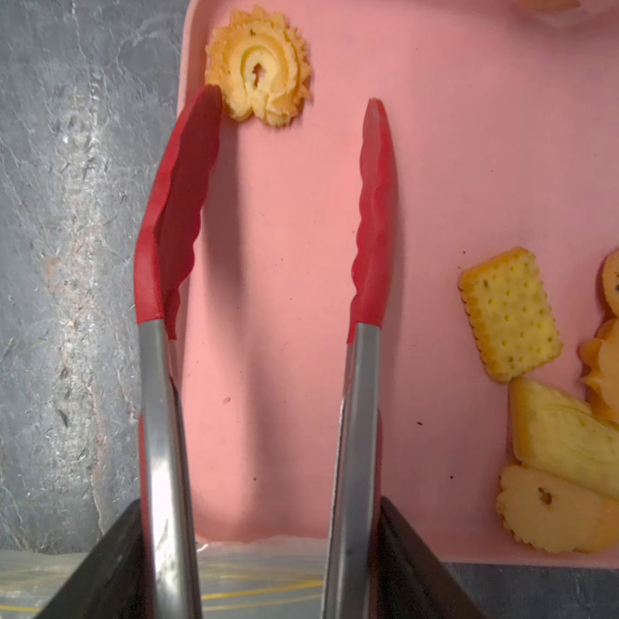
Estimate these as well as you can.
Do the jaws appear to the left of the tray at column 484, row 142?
yes

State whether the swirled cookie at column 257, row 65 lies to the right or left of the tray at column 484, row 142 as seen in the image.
left

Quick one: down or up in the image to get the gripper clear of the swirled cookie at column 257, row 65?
down

